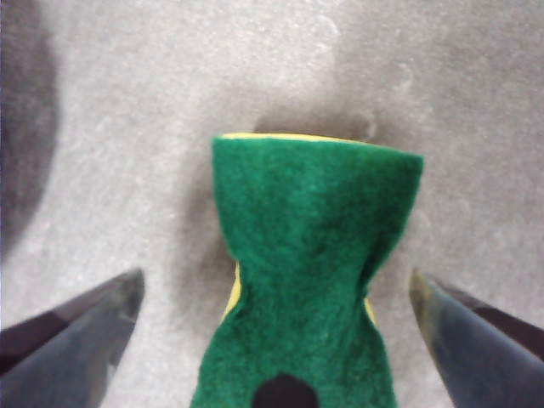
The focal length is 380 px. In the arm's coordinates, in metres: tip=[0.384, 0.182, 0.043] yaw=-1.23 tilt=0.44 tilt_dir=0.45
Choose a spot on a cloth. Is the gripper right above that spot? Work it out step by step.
Cloth: at (310, 254)
Going straight down, the gripper lands at: (281, 294)
Gap right in the picture ≈ 0.009 m
Gap up in the picture ≈ 0.014 m
Picture right, in the arm's axes = (cos(yaw), sin(yaw)) = (cos(-1.23), sin(-1.23)) = (0.334, -0.942)
Picture up, in the arm's axes = (-sin(yaw), cos(yaw)) = (0.942, 0.334)
Move = gap right × picture right + gap up × picture up = 0.009 × (0.334, -0.942) + 0.014 × (0.942, 0.334) = (0.016, -0.004) m
Target = tip + move = (0.384, 0.182) + (0.016, -0.004) = (0.400, 0.178) m
Length of the move = √(0.016² + (-0.004)²) = 0.016 m
Lined up (within 0.02 m)? 0.016 < 0.02, so yes
